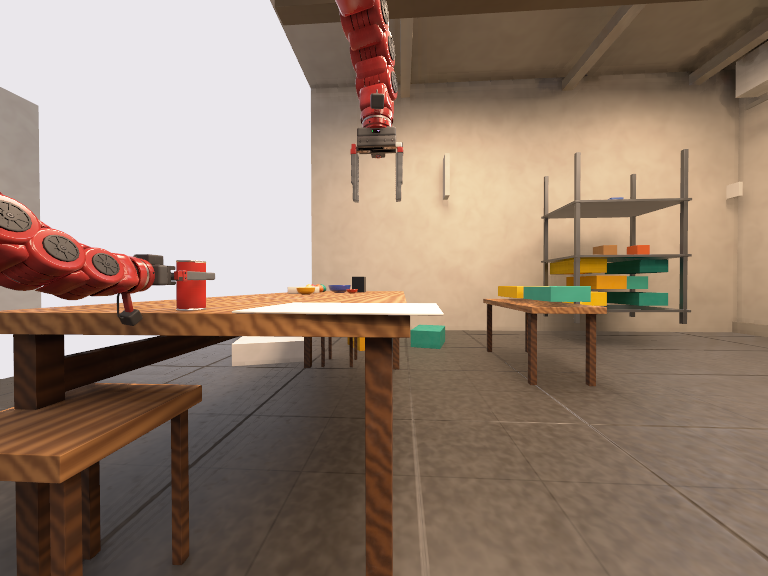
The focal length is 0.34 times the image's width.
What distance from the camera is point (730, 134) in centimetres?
472.2

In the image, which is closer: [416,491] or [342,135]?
[416,491]

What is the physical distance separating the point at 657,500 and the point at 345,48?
5663 millimetres

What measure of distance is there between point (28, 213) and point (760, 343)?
6608 millimetres

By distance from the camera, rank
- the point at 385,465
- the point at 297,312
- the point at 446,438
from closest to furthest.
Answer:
the point at 297,312 < the point at 385,465 < the point at 446,438

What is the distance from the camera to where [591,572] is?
0.792m

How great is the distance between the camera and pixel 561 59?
14.742 ft

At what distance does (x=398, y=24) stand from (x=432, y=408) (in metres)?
4.823

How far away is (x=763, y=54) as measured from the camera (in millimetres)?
4090

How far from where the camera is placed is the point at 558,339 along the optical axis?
4164mm

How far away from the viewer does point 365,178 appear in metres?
5.104

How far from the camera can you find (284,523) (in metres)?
0.958

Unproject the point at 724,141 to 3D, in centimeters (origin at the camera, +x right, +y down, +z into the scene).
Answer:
(564.9, -243.0, 472.9)

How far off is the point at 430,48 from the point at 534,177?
2.622 metres

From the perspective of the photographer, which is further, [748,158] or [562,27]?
[748,158]

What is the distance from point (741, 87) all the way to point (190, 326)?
25.087 feet

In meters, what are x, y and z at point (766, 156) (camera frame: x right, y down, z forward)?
(5.845, -2.009, 4.356)

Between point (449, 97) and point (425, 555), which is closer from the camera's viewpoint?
point (425, 555)

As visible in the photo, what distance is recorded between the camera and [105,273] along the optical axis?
1.450 feet

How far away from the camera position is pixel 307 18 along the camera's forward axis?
336.6 centimetres

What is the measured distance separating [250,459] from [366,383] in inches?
41.47

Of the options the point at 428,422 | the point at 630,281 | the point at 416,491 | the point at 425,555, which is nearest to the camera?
the point at 425,555

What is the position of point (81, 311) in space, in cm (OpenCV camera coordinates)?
(-70.7, 5.5, 66.6)
